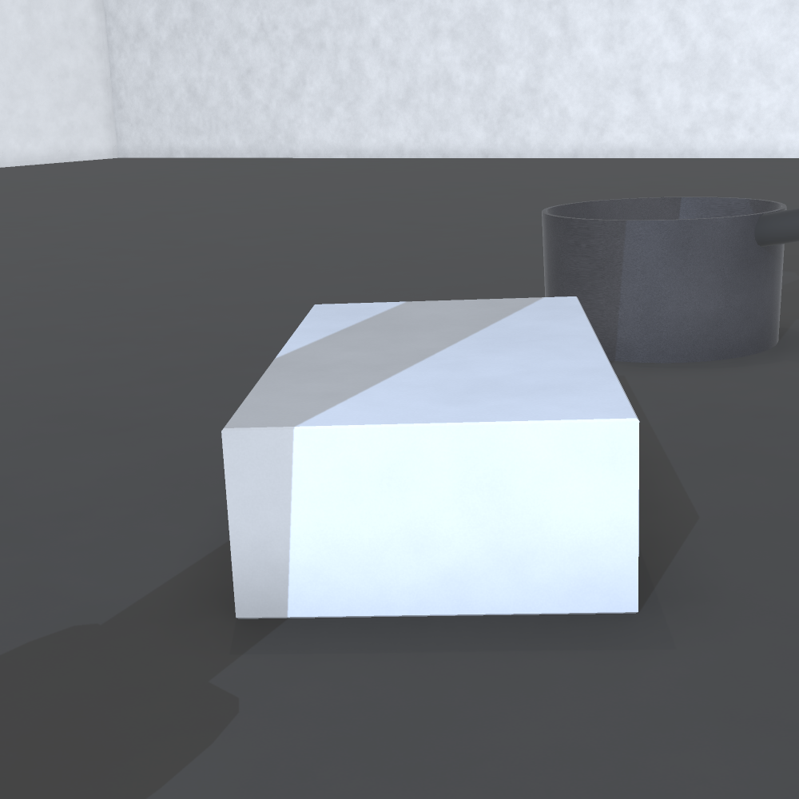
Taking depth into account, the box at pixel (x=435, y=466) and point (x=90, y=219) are 1.73 m apart.
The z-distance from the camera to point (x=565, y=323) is 0.59 m.
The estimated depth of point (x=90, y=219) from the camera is 2.05 m.
